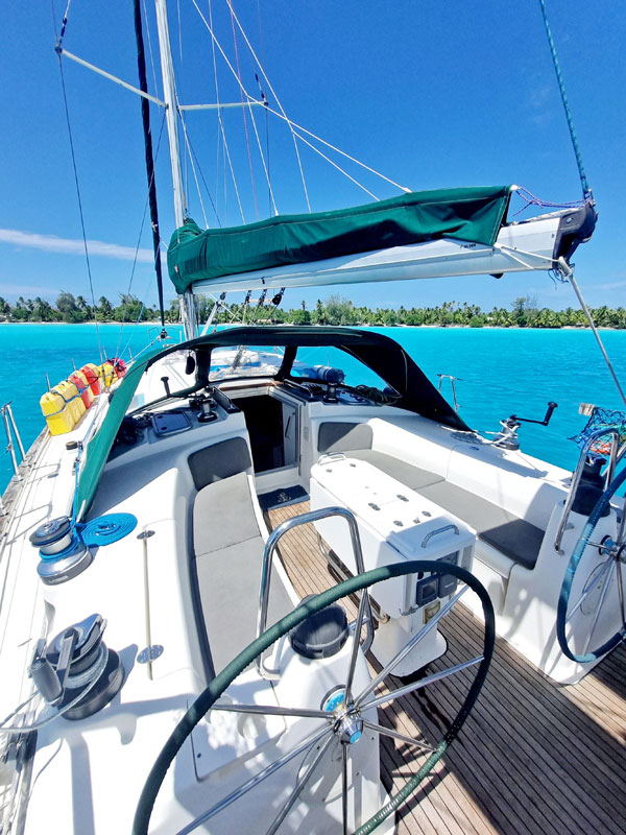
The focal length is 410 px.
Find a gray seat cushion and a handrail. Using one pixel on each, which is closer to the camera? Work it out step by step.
Gray seat cushion: pixel (464, 507), depth ≈ 240.0 cm
Handrail: pixel (268, 568), depth ≈ 106.6 cm
Depths: 106.6 < 240.0
Answer: handrail
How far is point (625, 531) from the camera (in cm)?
166.2
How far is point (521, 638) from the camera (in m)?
1.92
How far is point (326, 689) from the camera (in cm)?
107.9
